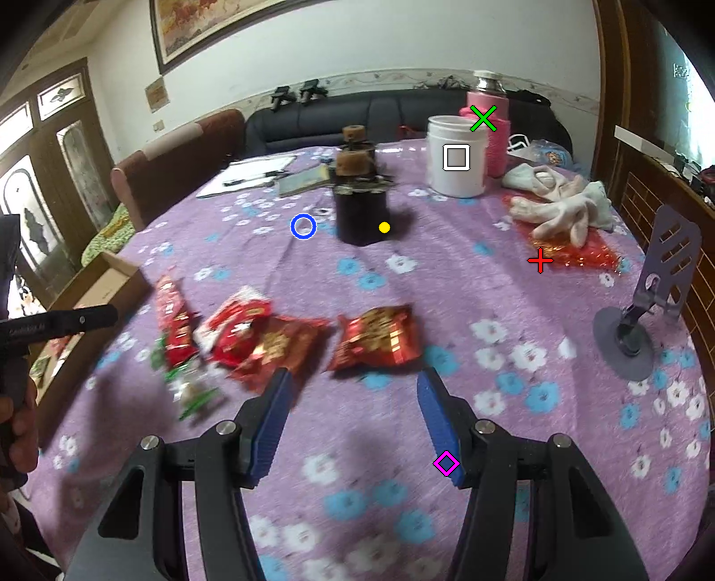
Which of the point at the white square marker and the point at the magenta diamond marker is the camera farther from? The point at the white square marker.
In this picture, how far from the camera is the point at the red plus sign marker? 22.6 cm.
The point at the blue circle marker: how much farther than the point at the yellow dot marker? 4.5 cm.
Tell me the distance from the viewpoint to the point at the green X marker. 31.4 cm.
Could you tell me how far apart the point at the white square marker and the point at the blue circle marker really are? 21.6 cm.
